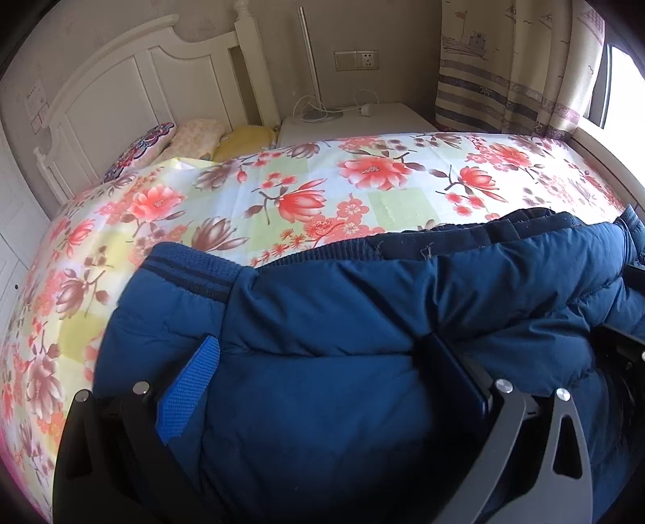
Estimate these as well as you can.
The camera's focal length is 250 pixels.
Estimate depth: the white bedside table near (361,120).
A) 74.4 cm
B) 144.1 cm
A)
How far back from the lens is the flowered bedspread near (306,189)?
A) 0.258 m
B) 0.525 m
A)
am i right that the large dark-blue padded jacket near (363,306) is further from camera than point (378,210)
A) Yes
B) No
B)
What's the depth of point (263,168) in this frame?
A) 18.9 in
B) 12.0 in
B)
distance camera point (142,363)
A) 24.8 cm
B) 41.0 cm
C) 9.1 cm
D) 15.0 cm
C)
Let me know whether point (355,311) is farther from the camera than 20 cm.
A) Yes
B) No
B)
